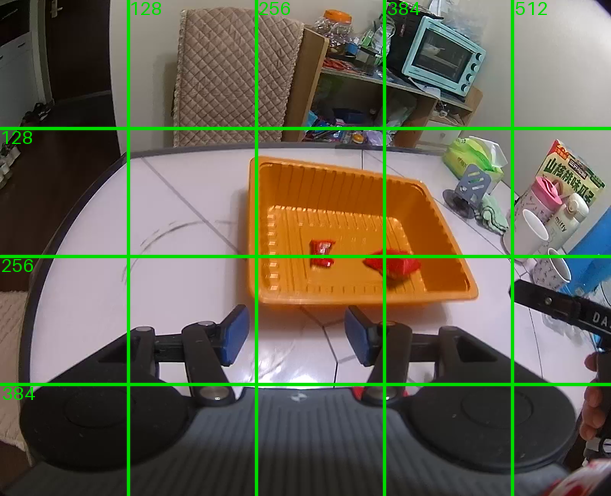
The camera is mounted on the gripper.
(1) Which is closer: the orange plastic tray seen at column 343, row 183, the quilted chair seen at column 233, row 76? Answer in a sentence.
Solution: The nearer one is the orange plastic tray.
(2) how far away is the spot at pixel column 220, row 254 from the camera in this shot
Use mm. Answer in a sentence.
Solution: I'd say 337 millimeters.
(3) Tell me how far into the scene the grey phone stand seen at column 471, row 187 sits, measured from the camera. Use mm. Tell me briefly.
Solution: Depth: 490 millimeters.
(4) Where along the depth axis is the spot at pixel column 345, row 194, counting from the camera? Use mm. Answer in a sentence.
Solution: Its depth is about 412 millimeters.
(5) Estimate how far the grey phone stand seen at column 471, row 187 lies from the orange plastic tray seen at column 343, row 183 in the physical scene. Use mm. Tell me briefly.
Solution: Estimated: 297 millimeters.
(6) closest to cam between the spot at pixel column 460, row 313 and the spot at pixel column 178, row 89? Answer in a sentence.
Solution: That's the spot at pixel column 460, row 313.
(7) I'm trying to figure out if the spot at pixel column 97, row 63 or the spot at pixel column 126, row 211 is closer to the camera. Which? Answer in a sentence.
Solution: The spot at pixel column 126, row 211 is in front.
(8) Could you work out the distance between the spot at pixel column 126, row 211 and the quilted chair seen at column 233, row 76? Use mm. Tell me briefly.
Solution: Somewhere around 766 millimeters.
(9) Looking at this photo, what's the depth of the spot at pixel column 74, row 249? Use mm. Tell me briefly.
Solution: Around 284 millimeters.
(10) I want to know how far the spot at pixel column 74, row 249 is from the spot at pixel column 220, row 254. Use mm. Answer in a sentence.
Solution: I get 202 millimeters.
